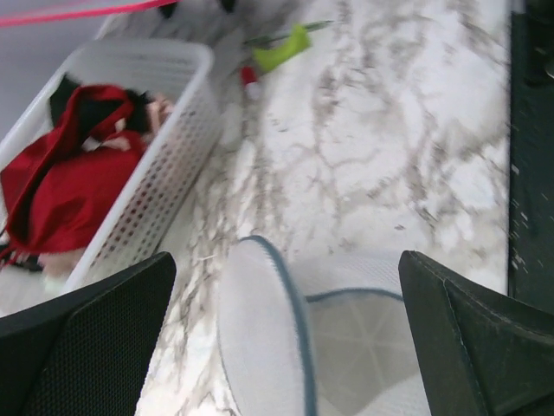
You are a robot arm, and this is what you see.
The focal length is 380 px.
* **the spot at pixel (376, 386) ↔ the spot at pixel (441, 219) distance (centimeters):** 15.9
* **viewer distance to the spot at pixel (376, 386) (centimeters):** 30.1
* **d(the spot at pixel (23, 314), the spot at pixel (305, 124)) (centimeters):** 39.9
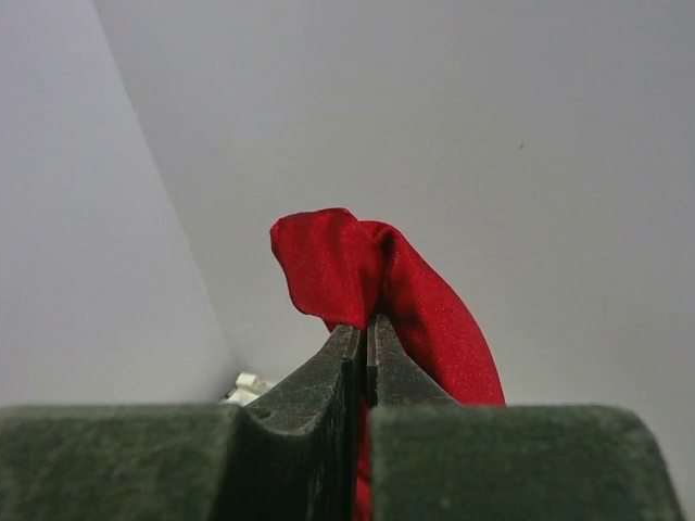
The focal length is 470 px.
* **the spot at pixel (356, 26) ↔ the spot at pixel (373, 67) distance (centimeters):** 4.2
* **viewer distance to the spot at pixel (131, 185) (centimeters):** 73.3
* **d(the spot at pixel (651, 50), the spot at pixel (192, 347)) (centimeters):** 80.6
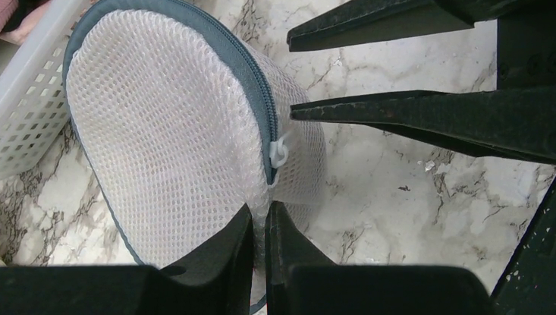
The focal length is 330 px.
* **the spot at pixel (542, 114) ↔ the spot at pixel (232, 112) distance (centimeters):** 8.9
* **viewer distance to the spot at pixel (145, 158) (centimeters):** 18.3
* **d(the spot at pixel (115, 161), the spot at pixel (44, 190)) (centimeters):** 16.1
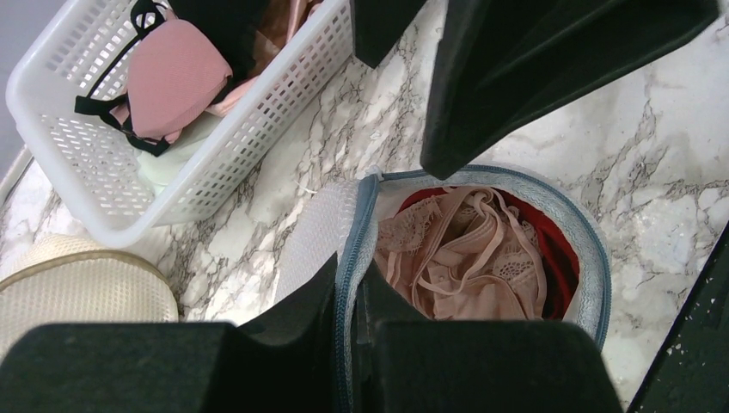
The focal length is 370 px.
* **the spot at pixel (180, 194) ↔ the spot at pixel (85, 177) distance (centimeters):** 12.3
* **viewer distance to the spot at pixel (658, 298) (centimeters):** 26.6
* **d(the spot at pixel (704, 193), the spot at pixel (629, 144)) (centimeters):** 6.0
